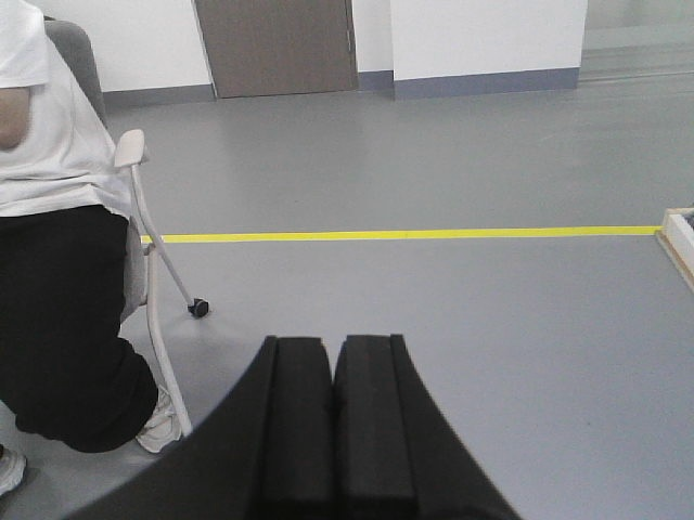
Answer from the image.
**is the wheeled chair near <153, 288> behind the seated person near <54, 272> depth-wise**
yes

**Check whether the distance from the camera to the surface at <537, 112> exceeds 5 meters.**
no

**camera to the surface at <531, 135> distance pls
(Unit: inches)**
~94.2 inches

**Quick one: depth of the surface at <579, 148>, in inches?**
~87.2 inches

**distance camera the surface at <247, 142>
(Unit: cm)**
~275.4 centimeters

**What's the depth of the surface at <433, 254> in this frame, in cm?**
~170.3 centimeters

